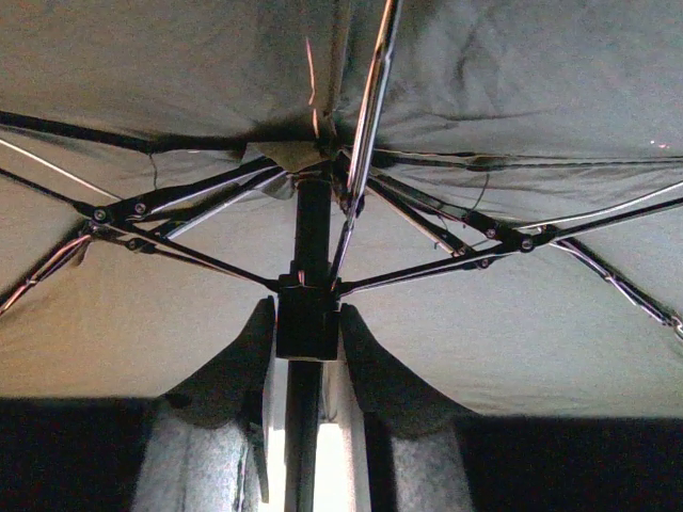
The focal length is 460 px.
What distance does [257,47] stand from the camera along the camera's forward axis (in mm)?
168

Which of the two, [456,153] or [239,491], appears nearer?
[239,491]

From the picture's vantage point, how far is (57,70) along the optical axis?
17.4 cm

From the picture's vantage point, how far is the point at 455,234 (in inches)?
8.42

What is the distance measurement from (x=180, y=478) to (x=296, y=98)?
0.152 m

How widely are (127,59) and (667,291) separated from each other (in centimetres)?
32.6

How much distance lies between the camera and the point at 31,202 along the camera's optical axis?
8.37 inches

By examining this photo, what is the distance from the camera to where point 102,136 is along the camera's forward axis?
0.191 meters

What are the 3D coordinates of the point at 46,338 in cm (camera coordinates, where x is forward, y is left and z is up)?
(26.7, 17.9, -5.0)

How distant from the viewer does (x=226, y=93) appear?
180mm

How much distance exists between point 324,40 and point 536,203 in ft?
0.432

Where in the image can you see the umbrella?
[518, 320]

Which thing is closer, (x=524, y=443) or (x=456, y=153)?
(x=524, y=443)

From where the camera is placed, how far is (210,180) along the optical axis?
190 mm

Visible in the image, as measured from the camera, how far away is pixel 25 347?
0.268 m

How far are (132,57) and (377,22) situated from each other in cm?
9.3

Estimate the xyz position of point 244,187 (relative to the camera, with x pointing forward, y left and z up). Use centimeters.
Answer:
(19.0, 4.0, 2.9)

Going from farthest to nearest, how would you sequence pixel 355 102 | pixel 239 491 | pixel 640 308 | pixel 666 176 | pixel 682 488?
pixel 640 308
pixel 666 176
pixel 355 102
pixel 239 491
pixel 682 488
